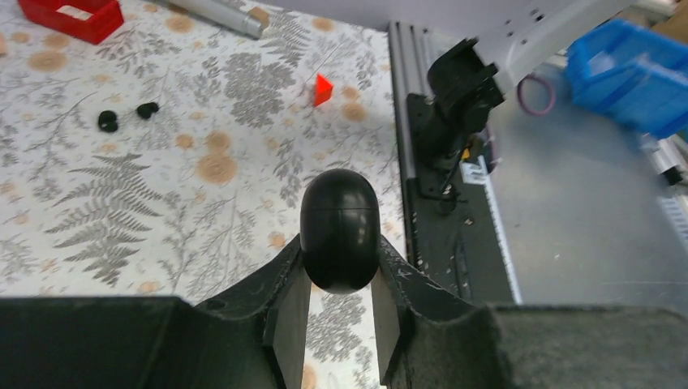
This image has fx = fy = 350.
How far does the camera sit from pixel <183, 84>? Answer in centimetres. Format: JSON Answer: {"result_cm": 47.2}
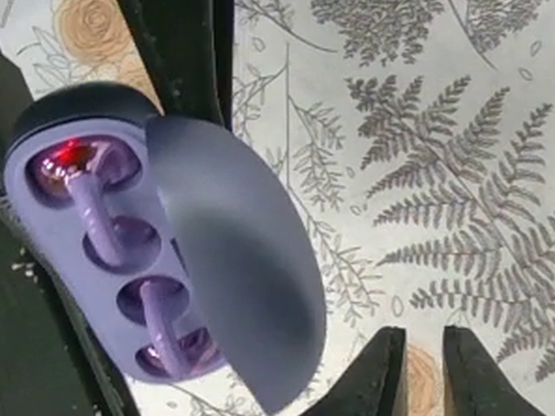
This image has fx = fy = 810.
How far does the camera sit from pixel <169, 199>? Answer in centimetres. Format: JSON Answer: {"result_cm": 13.1}
